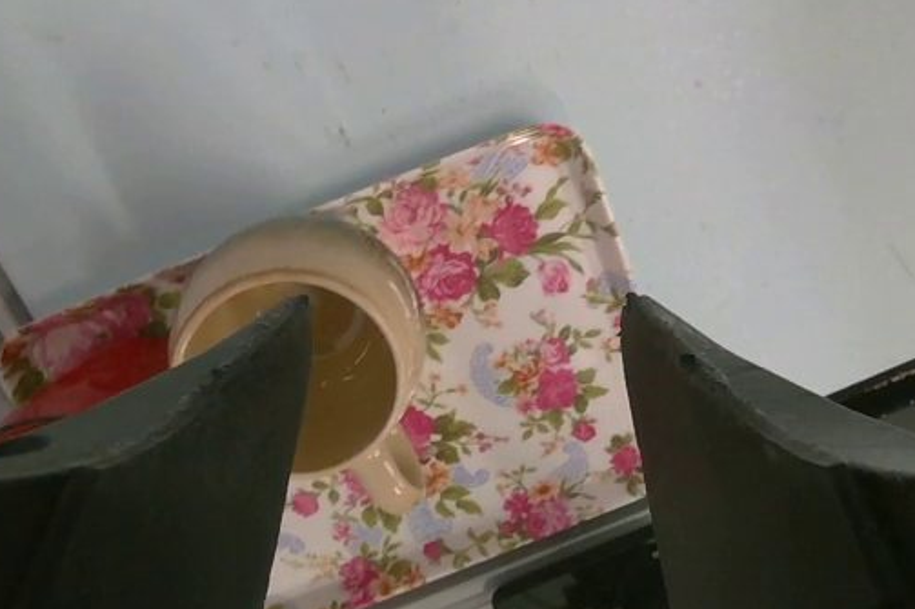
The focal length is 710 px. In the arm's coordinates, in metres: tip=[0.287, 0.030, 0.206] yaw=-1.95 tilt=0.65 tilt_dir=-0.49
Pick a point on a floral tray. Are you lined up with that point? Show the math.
Floral tray: at (502, 235)
Spot straight below the gripper: (438, 172)
Error right in the picture ≈ 0.031 m
Error up in the picture ≈ -0.034 m
Picture right, in the arm's axes = (cos(yaw), sin(yaw)) = (cos(-1.95), sin(-1.95)) = (-0.370, -0.929)
Picture up, in the arm's axes = (-sin(yaw), cos(yaw)) = (0.929, -0.370)
Move = error right × picture right + error up × picture up = 0.031 × (-0.370, -0.929) + (-0.034) × (0.929, -0.370) = (-0.043, -0.016) m
Target = tip + move = (0.287, 0.030) + (-0.043, -0.016) = (0.244, 0.014) m
Length of the move = √((-0.043)² + (-0.016)²) = 0.046 m
Lined up (within 0.02 m)? 0.046 ≥ 0.02, so no
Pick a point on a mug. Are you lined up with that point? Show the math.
Mug: at (317, 257)
Spot straight below the gripper: (438, 172)
Error right in the picture ≈ -0.048 m
Error up in the picture ≈ -0.020 m
Picture right, in the arm's axes = (cos(yaw), sin(yaw)) = (cos(-1.95), sin(-1.95)) = (-0.370, -0.929)
Picture up, in the arm's axes = (-sin(yaw), cos(yaw)) = (0.929, -0.370)
Move = error right × picture right + error up × picture up = -0.048 × (-0.370, -0.929) + (-0.020) × (0.929, -0.370) = (-0.001, 0.052) m
Target = tip + move = (0.287, 0.030) + (-0.001, 0.052) = (0.286, 0.082) m
Length of the move = √((-0.001)² + 0.052²) = 0.052 m
Lined up (within 0.02 m)? 0.052 ≥ 0.02, so no
